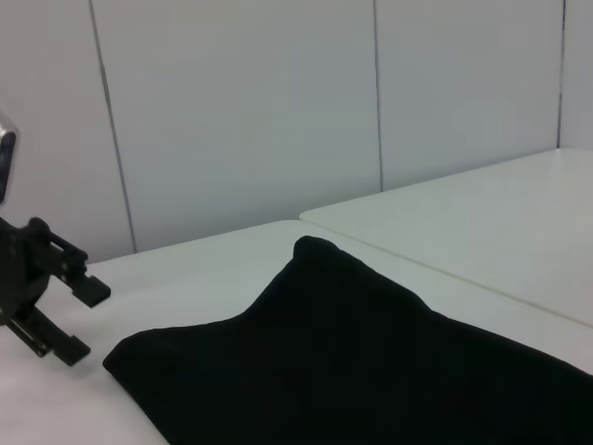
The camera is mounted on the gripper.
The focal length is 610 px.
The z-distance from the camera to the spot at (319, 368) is 447 millimetres.
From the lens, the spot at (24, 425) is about 434 millimetres away.
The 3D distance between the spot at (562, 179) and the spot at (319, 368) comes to 670 millimetres.
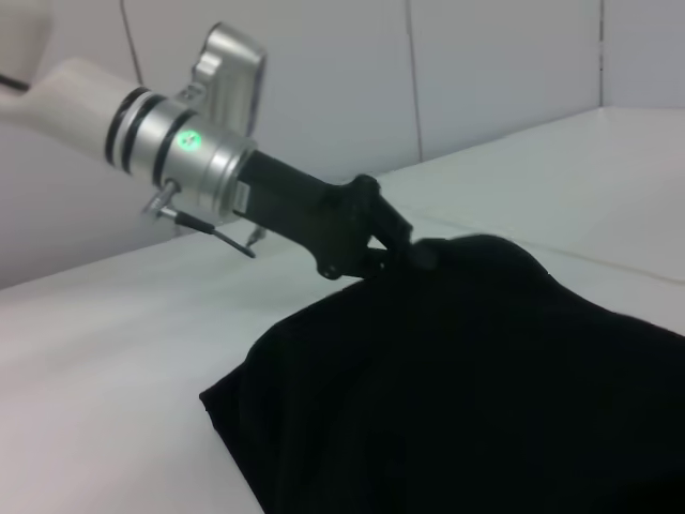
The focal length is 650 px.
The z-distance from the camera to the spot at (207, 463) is 388 millimetres.
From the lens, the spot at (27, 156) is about 789 millimetres away.
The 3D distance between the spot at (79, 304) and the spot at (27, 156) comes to 230 millimetres.
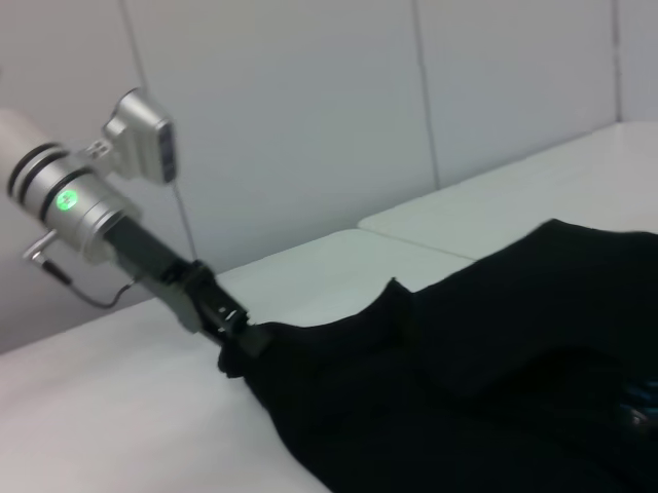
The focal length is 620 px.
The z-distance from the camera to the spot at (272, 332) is 574 millimetres.
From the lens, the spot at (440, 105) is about 988 millimetres away.
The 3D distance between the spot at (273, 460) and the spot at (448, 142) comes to 705 millimetres.
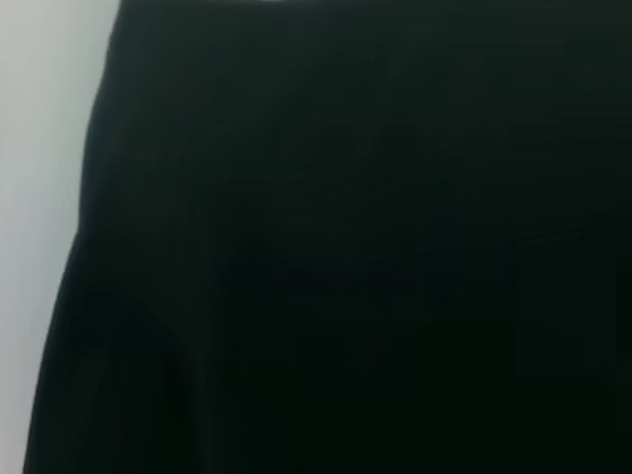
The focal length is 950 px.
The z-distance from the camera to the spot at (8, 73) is 474 millimetres.
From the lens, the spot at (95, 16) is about 430 millimetres away.
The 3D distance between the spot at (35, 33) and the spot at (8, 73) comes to 26 millimetres.
